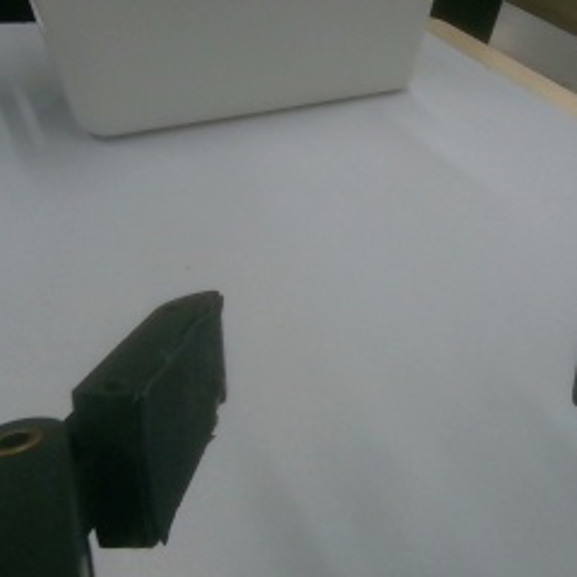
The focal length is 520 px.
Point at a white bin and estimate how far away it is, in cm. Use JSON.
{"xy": [215, 56], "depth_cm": 33.4}
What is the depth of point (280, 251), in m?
0.282
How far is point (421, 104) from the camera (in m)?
0.432
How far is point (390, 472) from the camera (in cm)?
20.0
